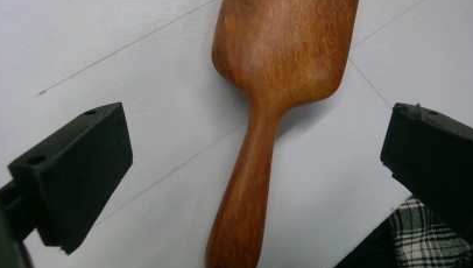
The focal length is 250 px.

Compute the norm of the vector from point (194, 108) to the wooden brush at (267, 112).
5.6 cm
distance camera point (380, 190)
17.1 cm
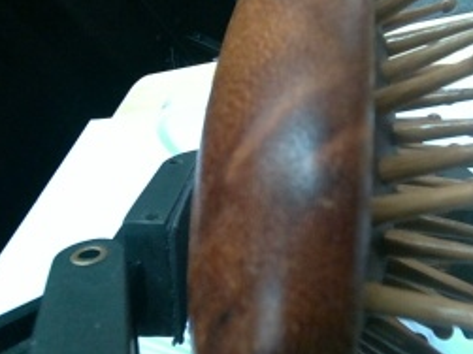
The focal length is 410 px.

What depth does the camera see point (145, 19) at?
142.5 cm
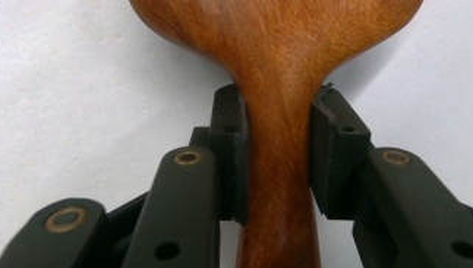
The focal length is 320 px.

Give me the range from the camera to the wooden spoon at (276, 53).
8.2 cm
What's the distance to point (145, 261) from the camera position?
5.1 cm
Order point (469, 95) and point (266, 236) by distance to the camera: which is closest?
point (266, 236)
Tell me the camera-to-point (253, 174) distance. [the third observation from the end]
13.7 cm
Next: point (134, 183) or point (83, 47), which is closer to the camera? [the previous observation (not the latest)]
point (134, 183)
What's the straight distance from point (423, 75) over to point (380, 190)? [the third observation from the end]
10.1 cm
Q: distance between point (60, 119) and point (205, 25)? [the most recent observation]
6.7 cm
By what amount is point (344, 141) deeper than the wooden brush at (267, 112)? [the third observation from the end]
3.4 cm
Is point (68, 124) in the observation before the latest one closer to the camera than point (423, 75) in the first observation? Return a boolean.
false
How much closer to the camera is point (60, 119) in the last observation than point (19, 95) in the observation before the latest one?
104.6 cm
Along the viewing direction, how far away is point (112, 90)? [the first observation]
17.2 cm
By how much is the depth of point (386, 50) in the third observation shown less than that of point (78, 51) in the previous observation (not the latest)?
115.8 cm
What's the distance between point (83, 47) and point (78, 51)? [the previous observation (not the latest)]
2.3 cm
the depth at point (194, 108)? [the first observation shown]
17.4 cm
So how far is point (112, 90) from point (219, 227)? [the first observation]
11.6 cm
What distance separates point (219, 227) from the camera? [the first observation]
13.6 cm
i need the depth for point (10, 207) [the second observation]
117.7 cm
